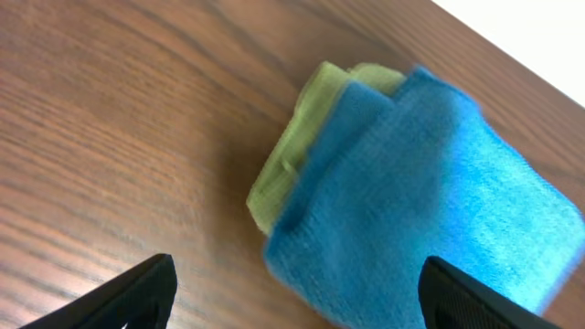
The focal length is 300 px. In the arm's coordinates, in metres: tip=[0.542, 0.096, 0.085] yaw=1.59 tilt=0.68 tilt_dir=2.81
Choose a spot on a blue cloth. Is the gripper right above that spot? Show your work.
Blue cloth: at (417, 188)
Spot straight below the gripper: (270, 256)
Offset right in the image ≈ 0.069 m
Offset up in the image ≈ 0.031 m
Image right, in the arm's axes = (cos(yaw), sin(yaw)) = (cos(1.59), sin(1.59)) = (-0.019, 1.000)
Image up, in the arm's axes = (-sin(yaw), cos(yaw)) = (-1.000, -0.019)
Move = offset right × image right + offset up × image up = 0.069 × (-0.019, 1.000) + 0.031 × (-1.000, -0.019) = (-0.032, 0.068) m
Target = tip + move = (0.542, 0.096) + (-0.032, 0.068) = (0.510, 0.164) m
Length of the move = √((-0.032)² + 0.068²) = 0.075 m
Lined up (within 0.02 m)? 0.075 ≥ 0.02, so no
